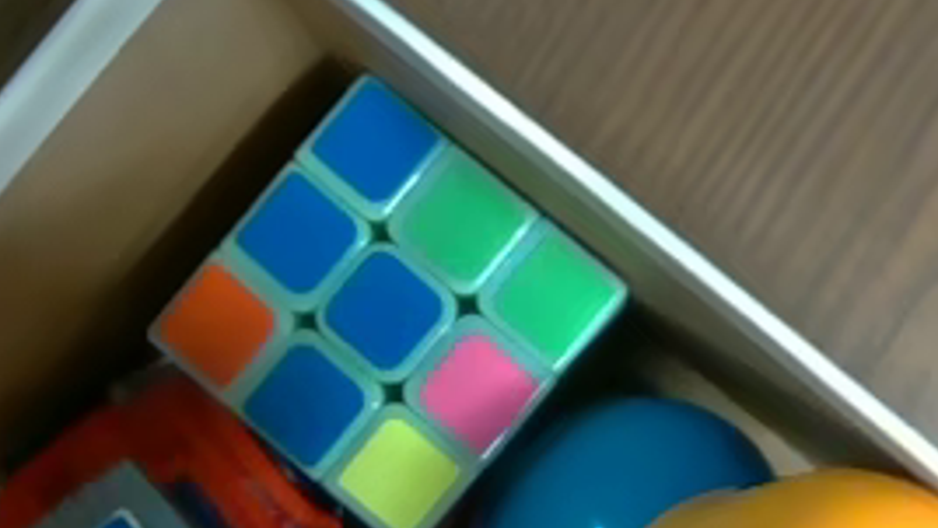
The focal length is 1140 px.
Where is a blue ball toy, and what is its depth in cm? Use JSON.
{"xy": [642, 452], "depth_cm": 18.3}
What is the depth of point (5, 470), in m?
0.21
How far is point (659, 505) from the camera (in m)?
0.18
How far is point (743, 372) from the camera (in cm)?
18.1
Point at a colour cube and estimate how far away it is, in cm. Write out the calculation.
Location: (393, 309)
Edges: (258, 204), (520, 424)
Size in pixels = sqrt((520 - 258)**2 + (424 - 204)**2) = 342 px
True size ~ 5.5 cm
Distance from the camera = focal length * true size / size in pixels = 1140 * 5.5 / 342 = 18.3 cm
